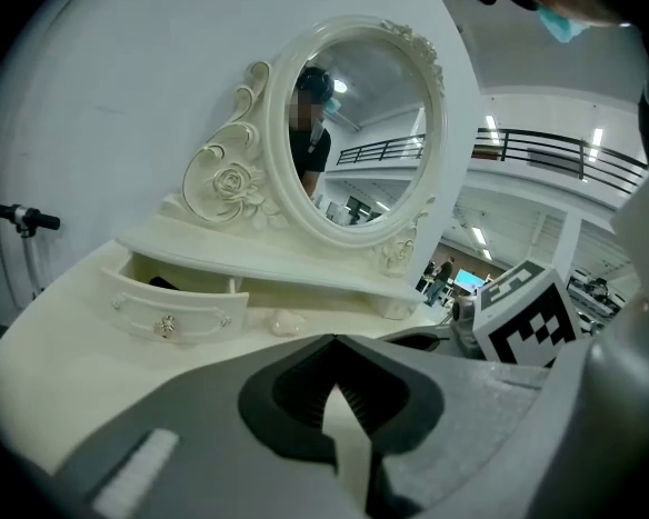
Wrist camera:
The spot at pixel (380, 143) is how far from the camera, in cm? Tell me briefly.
The distance from the camera to the spot at pixel (380, 143) is 408.2cm.
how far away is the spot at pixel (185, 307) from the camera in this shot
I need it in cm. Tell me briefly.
Relative to the camera, the spot at pixel (185, 307) sits at a depth of 14.3cm.
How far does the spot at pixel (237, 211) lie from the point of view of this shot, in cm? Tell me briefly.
The distance between the lens and the spot at pixel (237, 211) is 28.6cm.
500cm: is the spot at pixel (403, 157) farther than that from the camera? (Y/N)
N
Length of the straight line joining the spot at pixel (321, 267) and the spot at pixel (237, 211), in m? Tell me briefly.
The spot at pixel (321, 267) and the spot at pixel (237, 211) are 0.207m apart.
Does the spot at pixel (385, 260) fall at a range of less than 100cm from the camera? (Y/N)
Y
